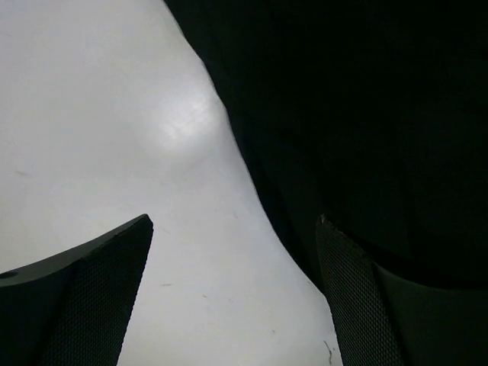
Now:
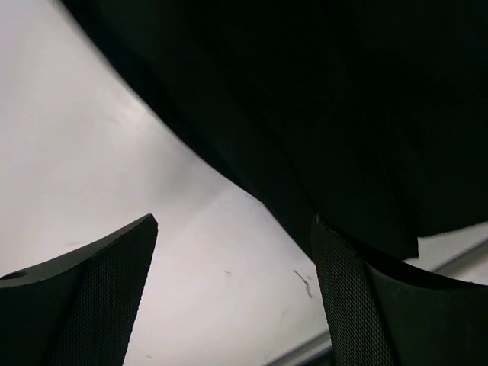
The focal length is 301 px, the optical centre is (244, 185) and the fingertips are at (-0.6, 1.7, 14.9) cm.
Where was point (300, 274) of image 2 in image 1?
[328, 345]
